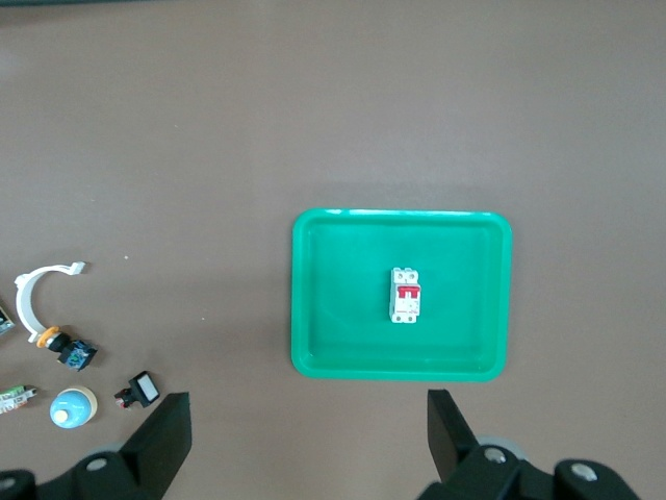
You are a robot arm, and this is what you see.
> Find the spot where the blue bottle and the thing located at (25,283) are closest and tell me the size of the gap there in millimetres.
About 95 millimeters.
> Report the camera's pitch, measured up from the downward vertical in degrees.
About 5 deg.
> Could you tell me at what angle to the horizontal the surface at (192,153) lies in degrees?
About 0 deg.
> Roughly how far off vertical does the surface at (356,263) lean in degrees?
About 90 deg.
